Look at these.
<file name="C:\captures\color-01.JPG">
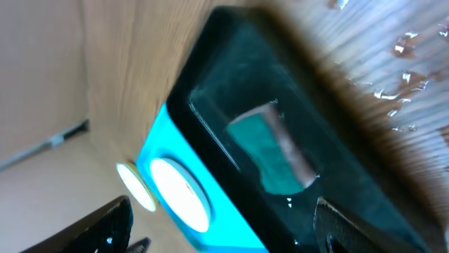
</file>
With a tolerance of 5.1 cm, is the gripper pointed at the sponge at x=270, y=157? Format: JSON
{"estimate": false}
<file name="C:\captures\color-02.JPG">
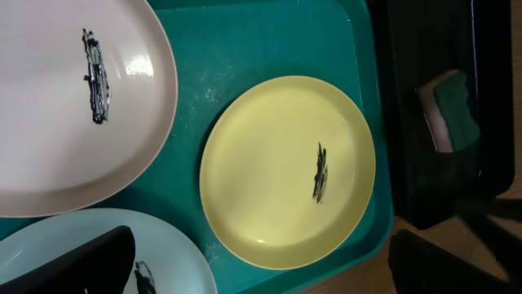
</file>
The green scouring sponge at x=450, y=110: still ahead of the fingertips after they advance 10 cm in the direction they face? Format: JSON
{"estimate": true}
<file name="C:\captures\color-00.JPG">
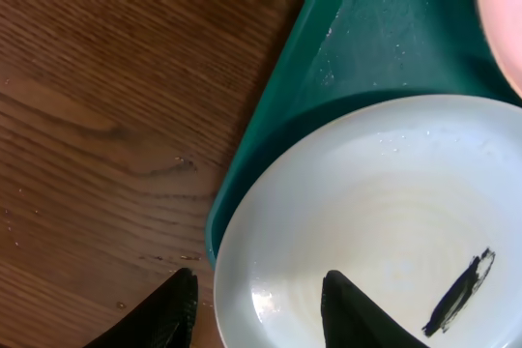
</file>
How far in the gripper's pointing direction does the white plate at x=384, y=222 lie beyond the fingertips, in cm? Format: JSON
{"estimate_cm": 5.9}
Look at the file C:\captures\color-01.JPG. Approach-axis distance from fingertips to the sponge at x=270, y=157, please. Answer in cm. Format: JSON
{"estimate_cm": 15.7}
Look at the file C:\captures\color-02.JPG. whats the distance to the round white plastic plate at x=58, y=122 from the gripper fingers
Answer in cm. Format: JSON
{"estimate_cm": 18.7}
